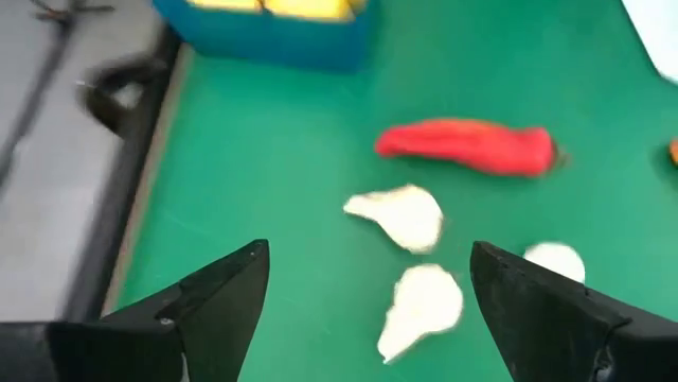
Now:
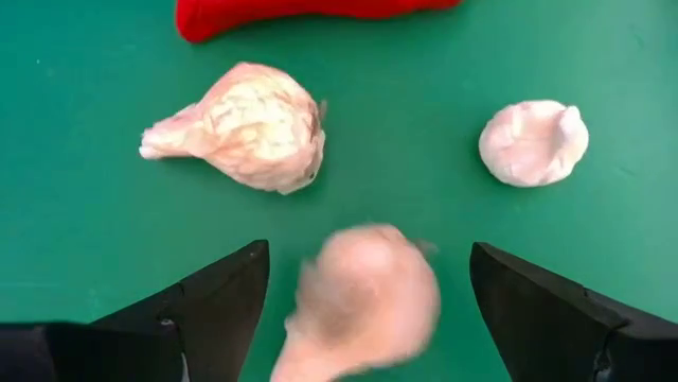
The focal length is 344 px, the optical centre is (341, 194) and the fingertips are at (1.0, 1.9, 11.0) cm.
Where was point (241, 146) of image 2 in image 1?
[403, 226]
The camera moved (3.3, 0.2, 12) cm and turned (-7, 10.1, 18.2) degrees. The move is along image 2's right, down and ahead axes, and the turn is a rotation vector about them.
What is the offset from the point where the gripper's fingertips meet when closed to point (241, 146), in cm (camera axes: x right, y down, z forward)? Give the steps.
Same point in image 1: (403, 226)
Lens distortion: small
Corrected for the turn = (403, 226) rotated by (7, -10.1, -18.2) degrees = (343, 173)
Shift in x = 343 - 241 = 102 px
Pixels from centre = 343 - 341 = 2 px
Depth = (focal length · move right - pixels from centre · move ahead) / shift = (344 · 3.3 - 2 · 12) / 102 = (1135.2 - 24) / 102 = 1111.2 / 102 = 10.9 cm
Right of the camera = (x - centre x) · depth / focal length = (241 - 341) · 10.9 / 344 = -3.2 cm
Down from the camera = (y - centre y) · depth / focal length = (146 - 194) · 10.9 / 344 = -1.5 cm
Offset = (right, down, depth) - fingertips = (-3.2, -1.5, 10.9) - (1.0, 1.9, 11.0) = (-4.2, -3.4, -0.1) cm
If I closed now, would that point be between the fingertips? no
